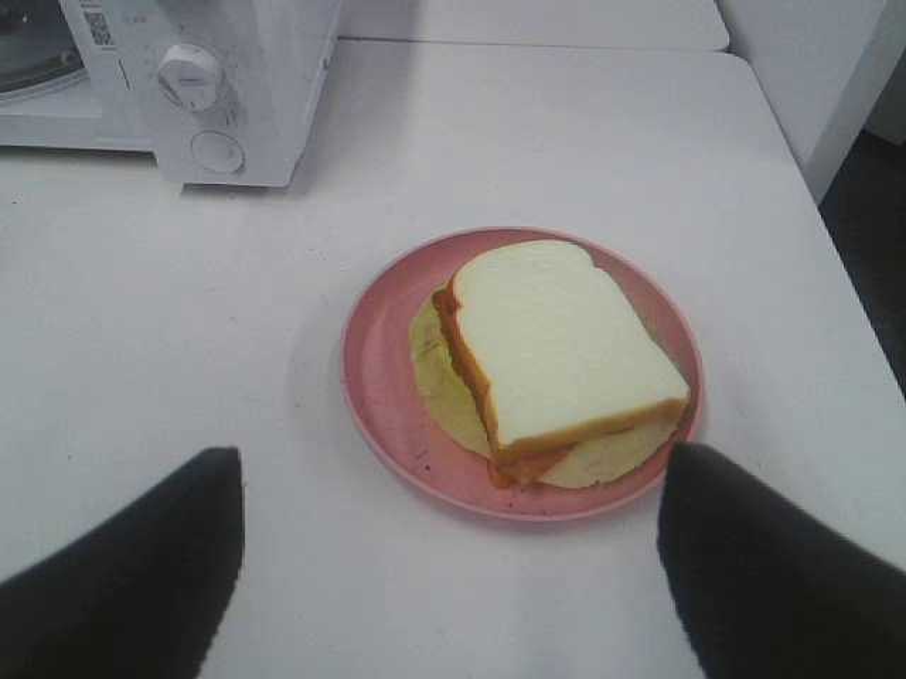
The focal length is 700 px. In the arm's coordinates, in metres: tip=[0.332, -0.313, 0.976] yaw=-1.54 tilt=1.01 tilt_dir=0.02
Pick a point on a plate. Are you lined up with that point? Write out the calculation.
Plate: at (384, 368)
Spot straight below the gripper: below the image
Error right in the image: about -0.029 m
Error up in the image: about 0.182 m
Image right, in the arm's axes = (cos(yaw), sin(yaw)) = (cos(-1.54), sin(-1.54)) = (0.031, -1.000)
Image up, in the arm's axes = (-sin(yaw), cos(yaw)) = (1.000, 0.031)
Move = error right * image right + error up * image up = -0.029 * (0.031, -1.000) + 0.182 * (1.000, 0.031) = (0.181, 0.035) m
New position = tip + move = (0.332, -0.313) + (0.181, 0.035) = (0.513, -0.278) m
Length of the move = sqrt(0.181^2 + 0.035^2) = 0.184 m
Lined up (within 0.02 m)? 0.184 >= 0.02, so no
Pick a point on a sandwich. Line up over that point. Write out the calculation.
Sandwich: at (559, 354)
Spot straight below the gripper: below the image
Error right in the image: about 0.067 m
Error up in the image: about 0.159 m
Image right, in the arm's axes = (cos(yaw), sin(yaw)) = (cos(-1.54), sin(-1.54)) = (0.031, -1.000)
Image up, in the arm's axes = (-sin(yaw), cos(yaw)) = (1.000, 0.031)
Move = error right * image right + error up * image up = 0.067 * (0.031, -1.000) + 0.159 * (1.000, 0.031) = (0.161, -0.062) m
New position = tip + move = (0.332, -0.313) + (0.161, -0.062) = (0.493, -0.375) m
Length of the move = sqrt(0.161^2 + (-0.062)^2) = 0.173 m
Already lined up (within 0.02 m)? 0.173 >= 0.02, so no
